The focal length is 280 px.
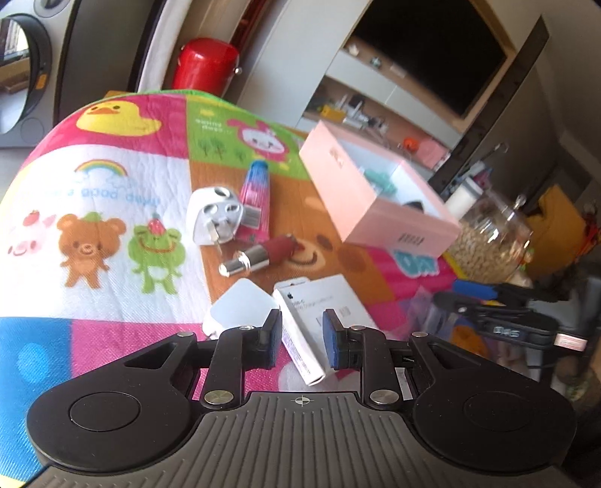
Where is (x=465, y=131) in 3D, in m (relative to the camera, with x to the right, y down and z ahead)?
(1.729, -1.220, 2.425)

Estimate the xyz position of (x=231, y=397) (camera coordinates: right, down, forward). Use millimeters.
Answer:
(-17, 37, 61)

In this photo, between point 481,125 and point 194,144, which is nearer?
point 194,144

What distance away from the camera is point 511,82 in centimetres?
204.6

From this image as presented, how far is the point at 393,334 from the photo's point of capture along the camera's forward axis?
25.2cm

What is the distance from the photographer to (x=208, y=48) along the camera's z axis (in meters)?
0.898

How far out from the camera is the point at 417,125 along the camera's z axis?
2.177 metres

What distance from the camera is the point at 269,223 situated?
0.881ft

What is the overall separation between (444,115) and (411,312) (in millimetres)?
2696

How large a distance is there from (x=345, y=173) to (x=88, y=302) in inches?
11.66

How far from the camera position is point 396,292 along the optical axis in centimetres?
30.5

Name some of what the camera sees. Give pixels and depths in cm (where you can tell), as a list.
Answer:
- flat white box (312, 323): 18.5 cm
- white charger cube (242, 304): 16.8 cm
- pink-blue tube (255, 203): 27.3 cm
- colourful play mat (113, 188): 20.5 cm
- pink open box (376, 195)
- dark red lipstick (259, 255): 21.5 cm

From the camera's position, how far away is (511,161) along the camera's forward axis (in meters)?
3.156

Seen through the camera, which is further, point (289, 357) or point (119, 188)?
point (119, 188)

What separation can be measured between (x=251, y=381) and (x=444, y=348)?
0.124m

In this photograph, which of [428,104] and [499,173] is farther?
[499,173]

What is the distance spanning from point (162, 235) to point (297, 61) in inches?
65.71

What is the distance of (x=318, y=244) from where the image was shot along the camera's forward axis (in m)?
0.298
